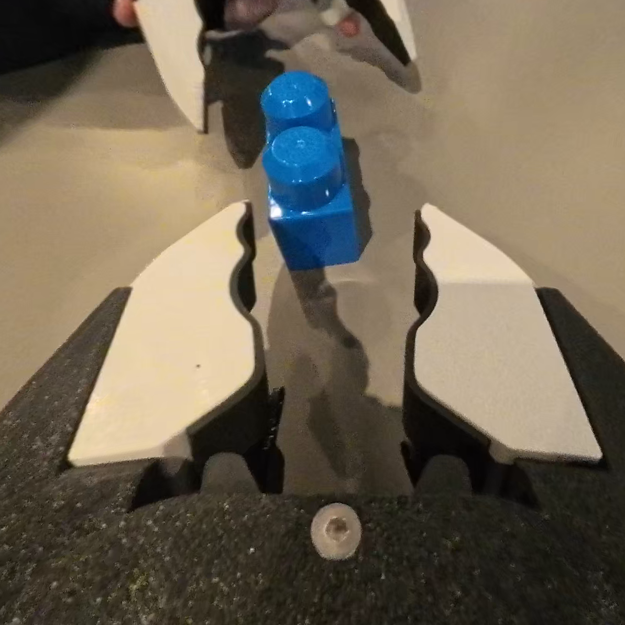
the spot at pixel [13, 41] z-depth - 25.9cm.
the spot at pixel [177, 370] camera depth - 7.6cm.
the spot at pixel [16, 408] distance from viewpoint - 7.2cm.
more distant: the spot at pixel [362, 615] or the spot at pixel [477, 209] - The spot at pixel [477, 209].
